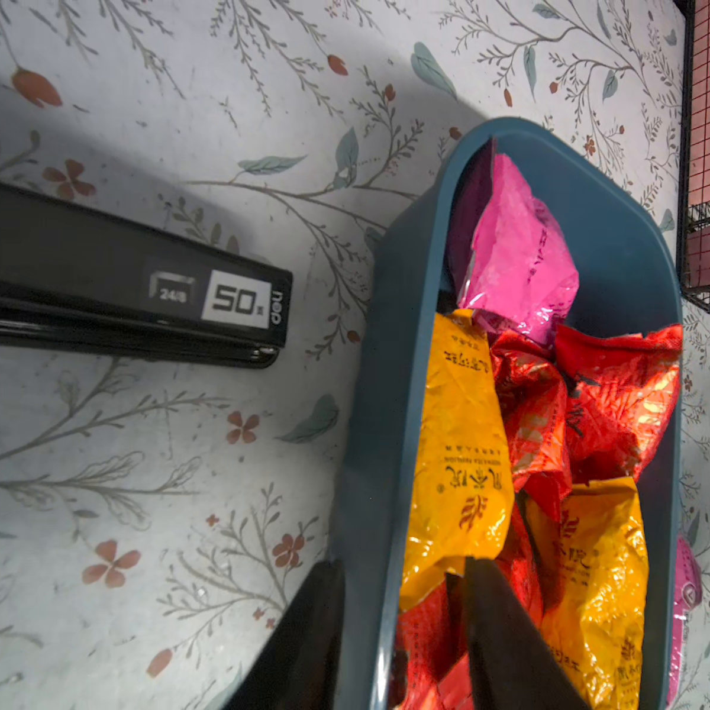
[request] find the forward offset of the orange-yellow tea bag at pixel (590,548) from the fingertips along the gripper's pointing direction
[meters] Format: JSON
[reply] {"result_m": 0.059}
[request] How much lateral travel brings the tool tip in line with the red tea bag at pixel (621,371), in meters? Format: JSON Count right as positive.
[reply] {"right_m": 0.101}
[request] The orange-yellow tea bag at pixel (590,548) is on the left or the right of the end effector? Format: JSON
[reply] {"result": "right"}
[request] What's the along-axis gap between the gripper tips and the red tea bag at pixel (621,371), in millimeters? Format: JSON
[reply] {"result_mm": 95}
